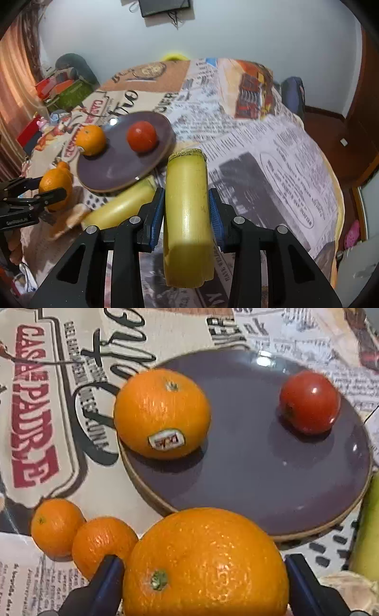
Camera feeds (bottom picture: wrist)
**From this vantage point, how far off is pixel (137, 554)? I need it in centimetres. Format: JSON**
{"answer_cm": 10.2}

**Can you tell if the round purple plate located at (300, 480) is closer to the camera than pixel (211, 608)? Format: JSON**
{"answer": false}

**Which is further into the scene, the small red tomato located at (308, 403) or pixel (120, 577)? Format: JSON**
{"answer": "small red tomato located at (308, 403)"}

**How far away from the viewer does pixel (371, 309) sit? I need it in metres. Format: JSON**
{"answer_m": 1.328}

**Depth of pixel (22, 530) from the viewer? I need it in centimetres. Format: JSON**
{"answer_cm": 17.0}

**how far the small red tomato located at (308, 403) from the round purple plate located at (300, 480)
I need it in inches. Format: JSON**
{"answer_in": 2.2}

